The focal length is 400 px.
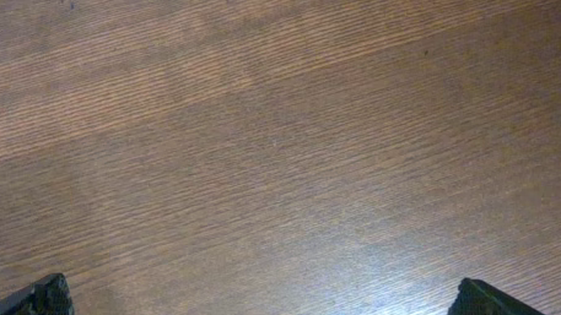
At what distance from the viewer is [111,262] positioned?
0.276 m

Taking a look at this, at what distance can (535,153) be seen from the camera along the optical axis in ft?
1.129

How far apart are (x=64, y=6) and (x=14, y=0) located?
3.4cm

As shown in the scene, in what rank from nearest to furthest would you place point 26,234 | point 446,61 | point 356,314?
1. point 26,234
2. point 356,314
3. point 446,61

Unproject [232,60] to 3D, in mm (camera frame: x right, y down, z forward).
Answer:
(-36, -73, 299)

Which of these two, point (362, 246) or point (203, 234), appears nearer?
point (203, 234)

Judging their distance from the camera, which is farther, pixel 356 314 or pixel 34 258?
pixel 356 314

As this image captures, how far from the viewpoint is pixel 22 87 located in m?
0.270

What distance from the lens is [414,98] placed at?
1.068ft

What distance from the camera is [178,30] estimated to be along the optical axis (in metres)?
0.292

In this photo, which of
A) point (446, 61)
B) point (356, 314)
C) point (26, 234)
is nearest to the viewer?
point (26, 234)

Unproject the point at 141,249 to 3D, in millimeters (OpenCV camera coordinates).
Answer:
(-99, 66, 280)

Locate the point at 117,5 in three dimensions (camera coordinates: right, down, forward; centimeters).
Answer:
(-12.0, -11.2, 28.5)

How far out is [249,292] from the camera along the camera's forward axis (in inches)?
11.54

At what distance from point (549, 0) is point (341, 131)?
22.6 centimetres

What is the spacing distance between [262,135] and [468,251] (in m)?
0.191

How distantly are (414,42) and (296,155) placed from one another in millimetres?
136

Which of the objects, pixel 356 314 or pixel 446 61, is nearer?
pixel 356 314

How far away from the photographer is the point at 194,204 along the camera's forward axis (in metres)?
0.289

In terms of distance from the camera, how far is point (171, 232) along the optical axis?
0.933 ft

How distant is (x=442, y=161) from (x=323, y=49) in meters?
0.132

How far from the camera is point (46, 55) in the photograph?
274mm

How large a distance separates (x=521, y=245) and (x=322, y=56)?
0.226m
